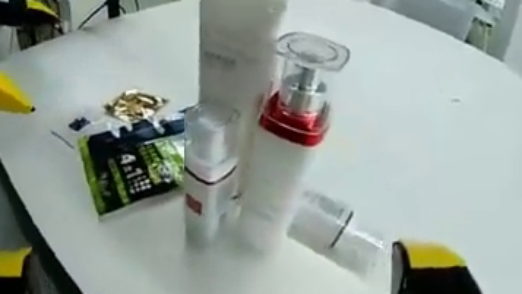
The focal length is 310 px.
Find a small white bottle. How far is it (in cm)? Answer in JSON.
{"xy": [211, 125], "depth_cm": 16.8}
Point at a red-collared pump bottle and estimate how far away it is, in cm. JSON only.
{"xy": [293, 129], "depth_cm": 15.7}
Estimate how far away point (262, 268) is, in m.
0.216
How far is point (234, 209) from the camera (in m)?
0.257
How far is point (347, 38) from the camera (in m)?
0.635
